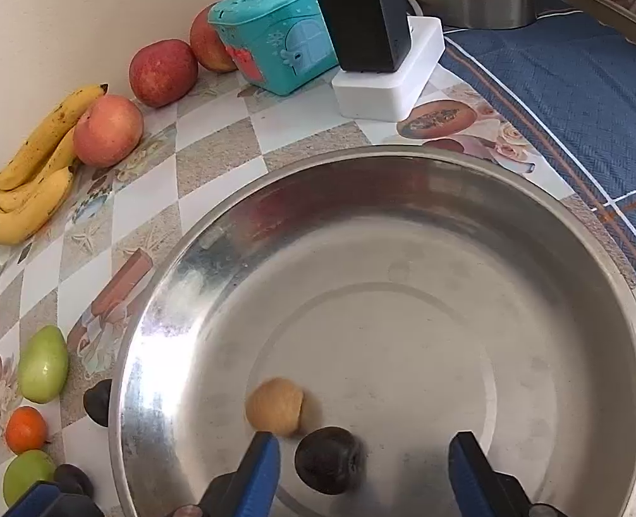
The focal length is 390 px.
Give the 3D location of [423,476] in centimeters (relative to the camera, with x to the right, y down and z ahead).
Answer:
(4.1, 8.5, 13.0)

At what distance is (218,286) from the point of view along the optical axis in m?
0.20

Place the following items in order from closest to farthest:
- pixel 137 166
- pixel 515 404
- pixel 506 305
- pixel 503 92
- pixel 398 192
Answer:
pixel 515 404, pixel 506 305, pixel 398 192, pixel 503 92, pixel 137 166

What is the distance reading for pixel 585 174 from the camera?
17.8 centimetres

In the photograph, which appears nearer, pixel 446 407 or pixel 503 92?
pixel 446 407

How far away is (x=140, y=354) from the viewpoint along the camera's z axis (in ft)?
0.56

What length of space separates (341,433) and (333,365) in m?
0.04

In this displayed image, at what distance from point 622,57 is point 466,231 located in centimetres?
26.6

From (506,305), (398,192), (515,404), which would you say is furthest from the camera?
(398,192)

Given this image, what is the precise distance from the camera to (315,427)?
0.508ft

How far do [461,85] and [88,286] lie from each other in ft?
0.99

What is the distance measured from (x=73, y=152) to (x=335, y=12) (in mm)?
306

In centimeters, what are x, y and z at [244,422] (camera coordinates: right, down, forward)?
(-3.5, 7.4, 16.5)

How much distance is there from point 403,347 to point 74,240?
0.29 metres

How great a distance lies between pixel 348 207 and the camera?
19.5 centimetres

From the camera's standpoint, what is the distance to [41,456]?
0.576 ft

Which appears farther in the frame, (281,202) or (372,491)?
(281,202)

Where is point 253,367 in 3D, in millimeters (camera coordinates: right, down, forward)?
(-31, 51, 178)

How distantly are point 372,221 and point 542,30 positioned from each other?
27.4 cm

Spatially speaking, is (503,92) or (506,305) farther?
(503,92)

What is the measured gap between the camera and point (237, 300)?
19.7 cm

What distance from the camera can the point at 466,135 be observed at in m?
0.21

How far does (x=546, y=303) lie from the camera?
14.3cm
